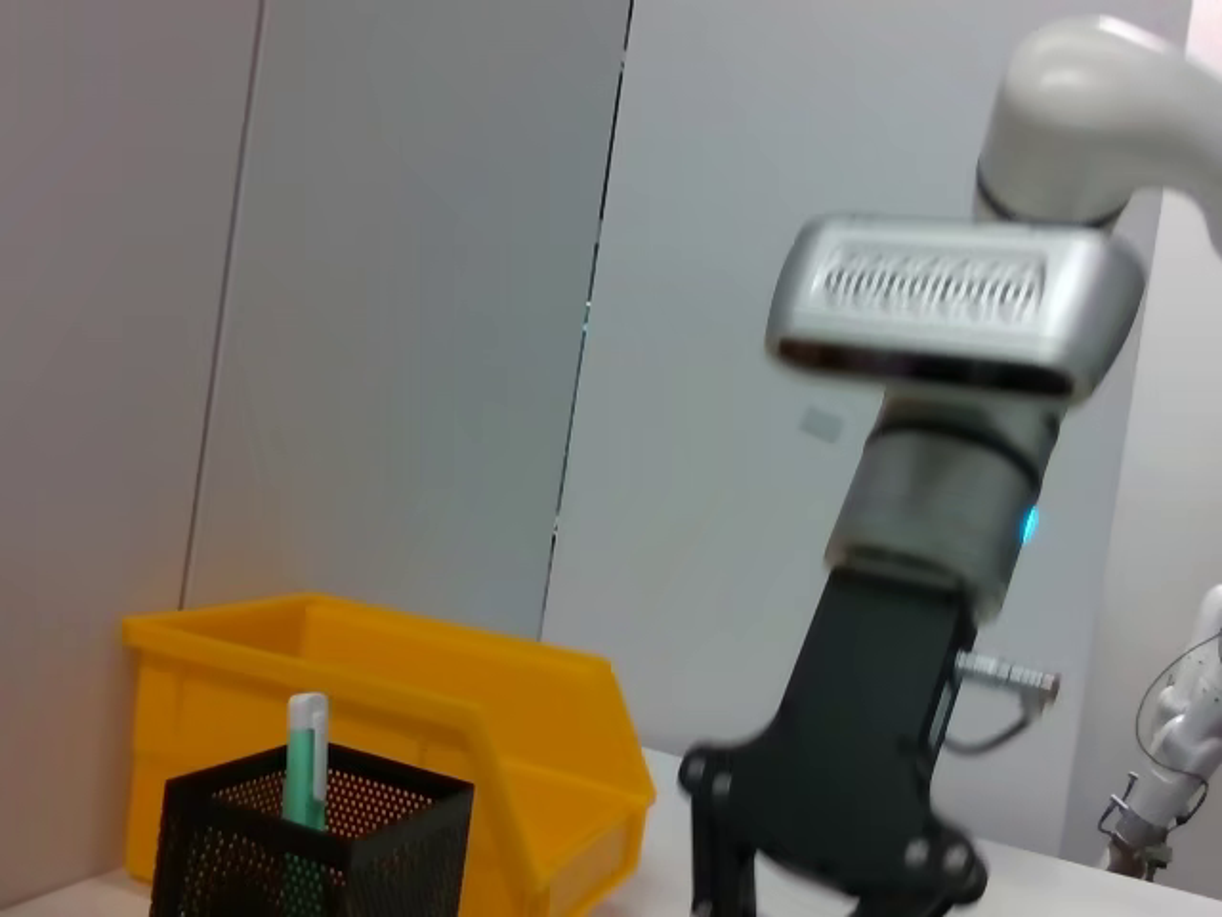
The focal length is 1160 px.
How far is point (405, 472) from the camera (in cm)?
71.6
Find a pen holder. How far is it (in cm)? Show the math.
Pixel: (388, 858)
Edges: (161, 831), (466, 831)
Size in the image = 466 − 161 = 305 px
Actual size ≈ 9.5 cm
Distance = focal length × actual size ÷ size in the image = 1160 × 9.5 ÷ 305 = 36.1 cm
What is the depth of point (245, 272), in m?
0.563
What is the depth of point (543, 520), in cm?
89.7
